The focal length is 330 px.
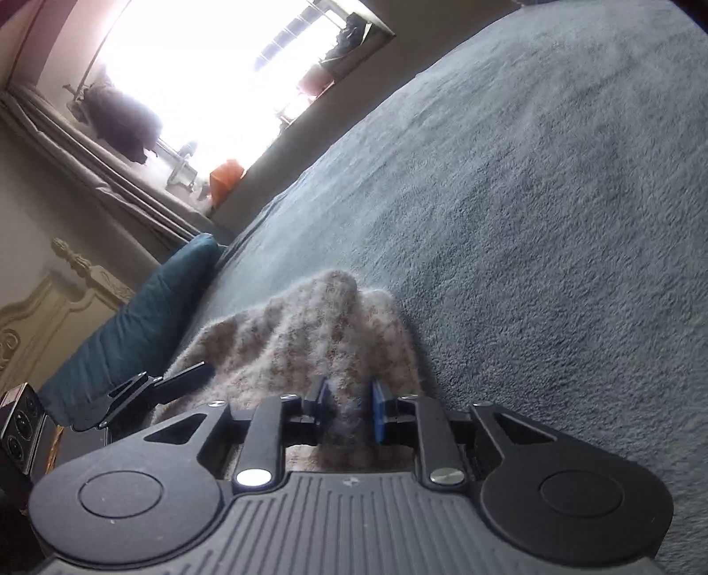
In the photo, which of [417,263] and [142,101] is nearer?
[417,263]

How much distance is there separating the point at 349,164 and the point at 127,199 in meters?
1.548

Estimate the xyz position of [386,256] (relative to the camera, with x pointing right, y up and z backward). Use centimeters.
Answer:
(3.0, 3.8, -27.8)

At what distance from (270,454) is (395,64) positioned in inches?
63.35

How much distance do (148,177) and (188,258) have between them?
1228 millimetres

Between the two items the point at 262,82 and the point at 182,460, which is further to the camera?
the point at 262,82

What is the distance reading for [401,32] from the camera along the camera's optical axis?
3.605 ft

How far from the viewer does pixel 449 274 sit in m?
0.205

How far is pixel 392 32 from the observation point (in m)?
1.111

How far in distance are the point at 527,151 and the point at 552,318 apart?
0.508 feet

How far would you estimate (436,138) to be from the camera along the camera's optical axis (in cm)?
35.4

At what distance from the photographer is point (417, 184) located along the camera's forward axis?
316 millimetres

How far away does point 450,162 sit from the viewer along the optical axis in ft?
0.957

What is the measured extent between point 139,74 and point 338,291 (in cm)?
266.9

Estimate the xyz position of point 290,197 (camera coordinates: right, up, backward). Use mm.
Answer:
(-157, 274, -826)

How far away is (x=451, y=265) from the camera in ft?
0.683

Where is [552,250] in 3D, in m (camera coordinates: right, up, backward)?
(0.108, 0.028, -0.152)

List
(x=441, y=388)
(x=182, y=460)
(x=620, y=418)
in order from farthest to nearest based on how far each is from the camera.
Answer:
(x=441, y=388)
(x=620, y=418)
(x=182, y=460)

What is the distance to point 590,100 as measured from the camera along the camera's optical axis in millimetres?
179

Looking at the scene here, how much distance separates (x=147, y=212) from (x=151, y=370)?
1.141 meters

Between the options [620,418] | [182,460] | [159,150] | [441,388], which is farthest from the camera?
[159,150]

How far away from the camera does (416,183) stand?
32.0cm

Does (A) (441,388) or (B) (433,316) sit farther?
(B) (433,316)
